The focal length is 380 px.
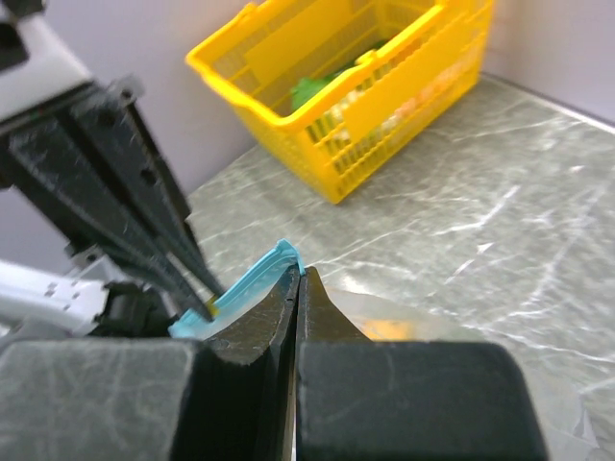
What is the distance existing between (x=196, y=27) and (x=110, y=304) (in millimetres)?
489

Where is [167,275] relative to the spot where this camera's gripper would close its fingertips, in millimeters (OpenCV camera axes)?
(-73, 6, 51)

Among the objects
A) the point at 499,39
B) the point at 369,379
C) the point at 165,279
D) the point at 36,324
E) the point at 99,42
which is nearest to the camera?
the point at 369,379

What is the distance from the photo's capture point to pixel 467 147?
664mm

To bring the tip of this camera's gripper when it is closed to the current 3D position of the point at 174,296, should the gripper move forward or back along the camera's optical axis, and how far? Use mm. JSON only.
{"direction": "forward", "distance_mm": 61}

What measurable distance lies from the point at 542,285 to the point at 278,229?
1.400 feet

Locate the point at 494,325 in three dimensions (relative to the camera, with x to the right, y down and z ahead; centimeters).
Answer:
(23.8, 12.8, 49.7)

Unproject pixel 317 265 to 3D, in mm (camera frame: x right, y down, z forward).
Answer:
(5, 61, 629)

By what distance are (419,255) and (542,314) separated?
0.588 ft

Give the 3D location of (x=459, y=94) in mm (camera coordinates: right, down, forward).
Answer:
(276, -255, 713)

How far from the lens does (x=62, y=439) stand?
0.029m

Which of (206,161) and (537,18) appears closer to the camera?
(537,18)

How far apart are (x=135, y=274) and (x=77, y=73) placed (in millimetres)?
111

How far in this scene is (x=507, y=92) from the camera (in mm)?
702

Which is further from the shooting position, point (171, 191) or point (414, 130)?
point (414, 130)

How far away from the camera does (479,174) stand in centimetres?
62.7

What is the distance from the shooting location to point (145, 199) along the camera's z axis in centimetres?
19.6

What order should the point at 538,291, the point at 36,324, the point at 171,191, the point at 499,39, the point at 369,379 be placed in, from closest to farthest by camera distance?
the point at 369,379 → the point at 171,191 → the point at 538,291 → the point at 499,39 → the point at 36,324

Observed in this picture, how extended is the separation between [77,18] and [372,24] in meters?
0.565

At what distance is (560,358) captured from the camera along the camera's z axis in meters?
0.455

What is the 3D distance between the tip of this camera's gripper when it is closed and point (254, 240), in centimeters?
56.0

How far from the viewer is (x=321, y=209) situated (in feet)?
2.261

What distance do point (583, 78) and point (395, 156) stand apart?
0.319 metres

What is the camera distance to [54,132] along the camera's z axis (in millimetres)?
171

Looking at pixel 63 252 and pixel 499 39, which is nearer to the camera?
pixel 499 39

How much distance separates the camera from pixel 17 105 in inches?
6.75

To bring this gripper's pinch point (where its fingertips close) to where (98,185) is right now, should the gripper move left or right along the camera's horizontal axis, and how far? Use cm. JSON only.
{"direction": "left", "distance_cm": 10.1}
